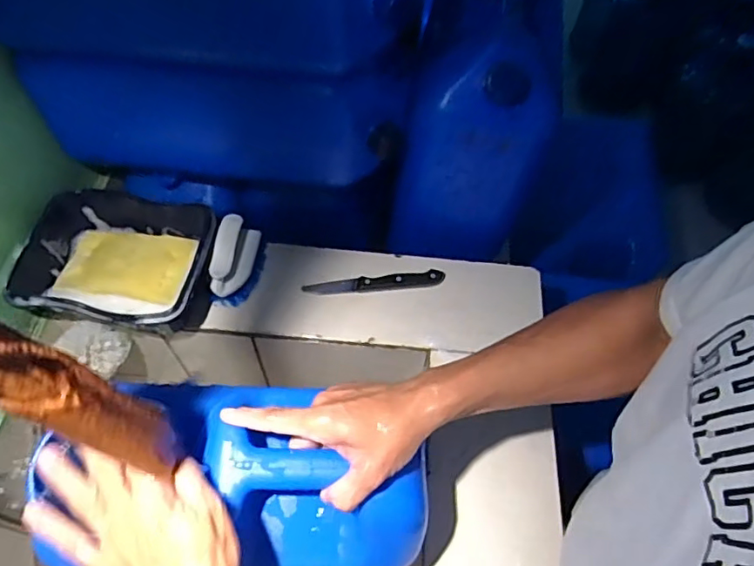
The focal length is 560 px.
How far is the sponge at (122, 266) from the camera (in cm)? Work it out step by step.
Opposite edges: (47, 295), (198, 241)
Physical span parallel to the image plane ≈ 19.5 cm
Apparent span = √((198 − 47)² + (295 − 241)²) = 160 px
Depth = focal length × physical span ÷ apparent span = 560 × 19.5 ÷ 160 = 68.2 cm
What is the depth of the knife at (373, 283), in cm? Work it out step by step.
Opposite edges: (302, 290), (445, 275)
Physical span parallel to the image plane ≈ 18.5 cm
Apparent span = √((445 − 302)² + (290 − 275)²) = 144 px
Depth = focal length × physical span ÷ apparent span = 560 × 18.5 ÷ 144 = 71.9 cm
